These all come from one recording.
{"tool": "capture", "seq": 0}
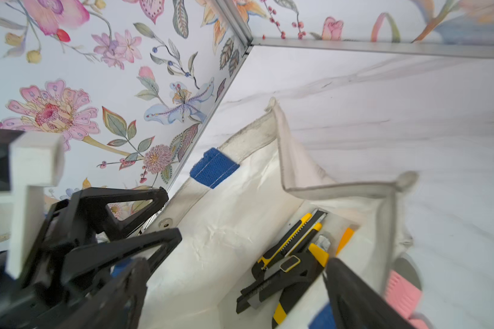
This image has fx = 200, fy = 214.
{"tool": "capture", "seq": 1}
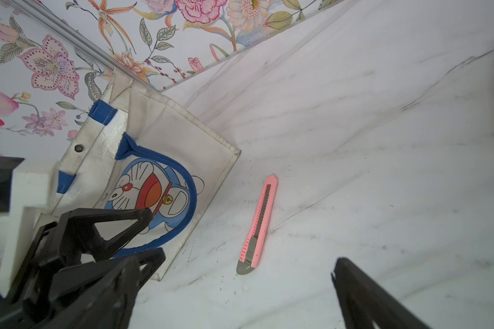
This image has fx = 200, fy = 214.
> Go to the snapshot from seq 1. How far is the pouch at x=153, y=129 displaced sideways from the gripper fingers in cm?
left 13 centimetres
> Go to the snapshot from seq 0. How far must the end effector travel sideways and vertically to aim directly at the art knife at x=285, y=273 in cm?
right 7 centimetres / down 18 centimetres
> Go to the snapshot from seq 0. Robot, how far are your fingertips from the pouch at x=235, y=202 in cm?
16 centimetres
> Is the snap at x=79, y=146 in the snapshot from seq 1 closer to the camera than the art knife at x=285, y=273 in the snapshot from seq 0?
no
